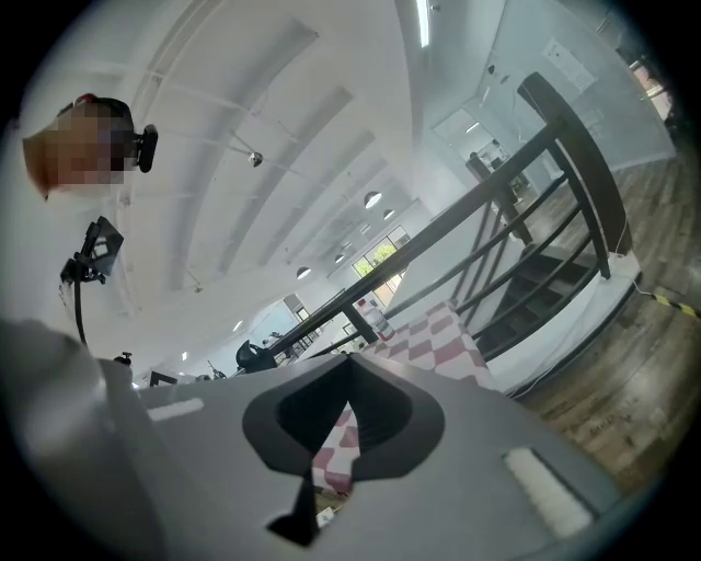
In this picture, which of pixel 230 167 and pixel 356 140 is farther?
pixel 356 140

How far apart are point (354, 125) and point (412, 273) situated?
3.513 meters

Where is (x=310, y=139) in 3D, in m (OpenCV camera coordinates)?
(-0.809, -2.692, 2.688)

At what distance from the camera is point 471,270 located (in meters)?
1.846

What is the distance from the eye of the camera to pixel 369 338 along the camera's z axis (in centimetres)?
91.6

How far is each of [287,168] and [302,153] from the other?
0.460 m

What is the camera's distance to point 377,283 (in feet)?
2.675

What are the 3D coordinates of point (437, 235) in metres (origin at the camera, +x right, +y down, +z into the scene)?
(0.377, -0.179, 0.669)

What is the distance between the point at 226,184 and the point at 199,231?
3.725ft

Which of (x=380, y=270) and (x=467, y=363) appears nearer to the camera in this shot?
(x=467, y=363)

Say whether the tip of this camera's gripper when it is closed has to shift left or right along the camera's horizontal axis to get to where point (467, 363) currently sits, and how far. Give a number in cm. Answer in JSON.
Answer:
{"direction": "right", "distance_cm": 27.3}

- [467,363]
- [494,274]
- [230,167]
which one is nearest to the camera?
[467,363]

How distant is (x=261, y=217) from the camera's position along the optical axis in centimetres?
368.0

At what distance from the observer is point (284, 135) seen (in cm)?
240.3

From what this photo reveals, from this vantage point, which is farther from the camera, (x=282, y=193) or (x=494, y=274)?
(x=282, y=193)

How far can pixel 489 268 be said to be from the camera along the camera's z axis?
5.698ft

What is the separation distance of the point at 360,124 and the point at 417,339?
4442mm

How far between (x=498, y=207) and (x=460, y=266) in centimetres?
182.2

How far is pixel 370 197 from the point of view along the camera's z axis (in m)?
3.828

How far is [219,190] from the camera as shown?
7.601ft

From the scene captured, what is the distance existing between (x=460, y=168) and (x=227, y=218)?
15.596 feet

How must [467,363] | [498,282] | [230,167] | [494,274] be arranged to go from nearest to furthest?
1. [467,363]
2. [498,282]
3. [494,274]
4. [230,167]

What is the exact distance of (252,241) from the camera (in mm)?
4184

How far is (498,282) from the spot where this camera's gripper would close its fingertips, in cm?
87.6

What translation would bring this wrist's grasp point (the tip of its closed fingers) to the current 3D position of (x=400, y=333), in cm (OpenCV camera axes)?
(22.3, 20.2, 58.9)

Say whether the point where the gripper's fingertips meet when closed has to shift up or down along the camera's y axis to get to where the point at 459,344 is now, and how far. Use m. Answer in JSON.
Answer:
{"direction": "down", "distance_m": 0.132}

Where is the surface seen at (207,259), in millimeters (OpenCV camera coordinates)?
(-3567, -417, 3349)
